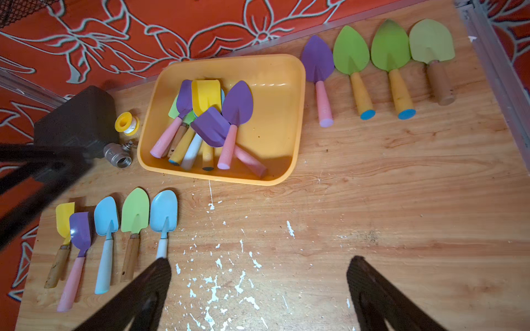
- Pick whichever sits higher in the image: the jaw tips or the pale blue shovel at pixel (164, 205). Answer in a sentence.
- The pale blue shovel at pixel (164, 205) is higher in the image.
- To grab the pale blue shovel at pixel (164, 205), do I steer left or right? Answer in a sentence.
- Aligning the TCP with the pale blue shovel at pixel (164, 205) requires a shift to the left.
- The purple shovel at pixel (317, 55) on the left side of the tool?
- No.
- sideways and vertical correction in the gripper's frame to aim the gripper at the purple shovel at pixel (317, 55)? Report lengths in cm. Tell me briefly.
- Go 12.9 centimeters right and 10.0 centimeters up.
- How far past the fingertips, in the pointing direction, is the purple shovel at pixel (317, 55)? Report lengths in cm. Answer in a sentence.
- The forward distance from the fingertips along the tool axis to the purple shovel at pixel (317, 55) is 41.9 centimeters.
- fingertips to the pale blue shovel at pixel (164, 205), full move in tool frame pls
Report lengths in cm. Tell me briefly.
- Go 22.3 centimeters left, 19.0 centimeters down and 28.0 centimeters forward.
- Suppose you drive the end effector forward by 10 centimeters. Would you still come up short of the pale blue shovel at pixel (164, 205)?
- Yes.
